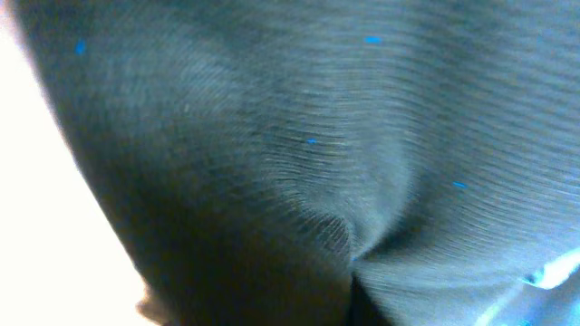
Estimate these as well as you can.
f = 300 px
| pixel (x=333, y=252) range from camera | 7.9 cm |
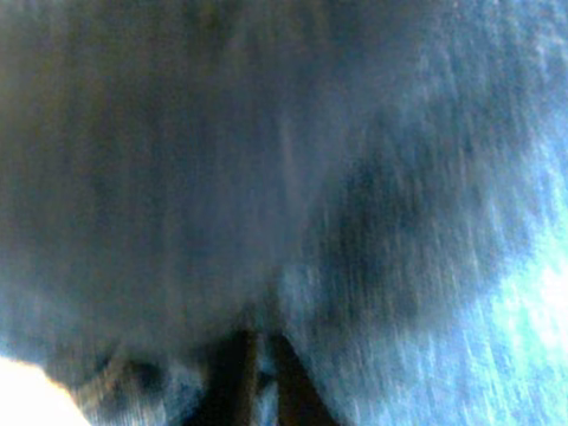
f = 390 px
| pixel (x=165, y=103) range from camera | 12.9 cm |
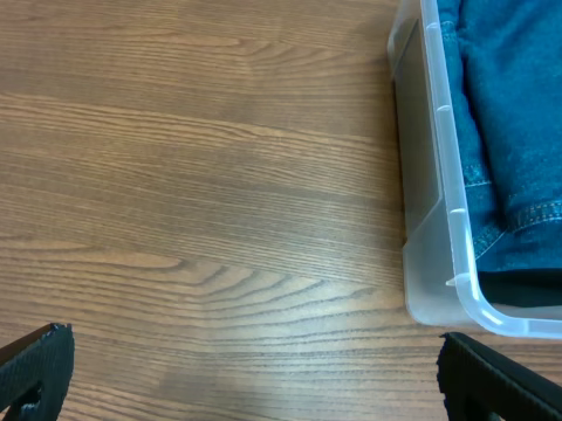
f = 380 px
| pixel (x=109, y=338) range from camera | 32.4 cm |
